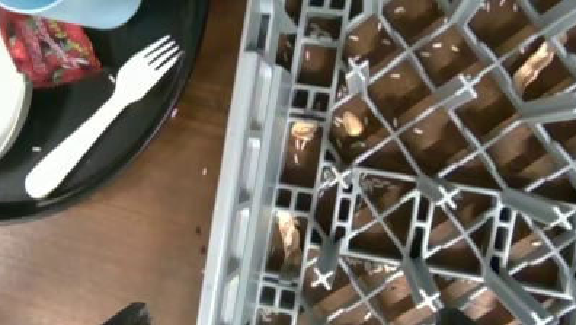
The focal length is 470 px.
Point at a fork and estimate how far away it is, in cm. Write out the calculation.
Pixel: (154, 60)
Edges: (26, 191), (172, 40)
Span in pixels = sqrt((172 - 26)^2 + (191 - 40)^2) = 210 px
True span: about 16.1 cm
Distance from the camera = focal length * true span / span in pixels = 470 * 16.1 / 210 = 36.0 cm
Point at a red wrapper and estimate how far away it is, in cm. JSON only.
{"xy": [48, 45], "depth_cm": 33.5}
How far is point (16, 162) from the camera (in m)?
0.37
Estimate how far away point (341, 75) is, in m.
0.32
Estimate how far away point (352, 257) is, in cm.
31.1
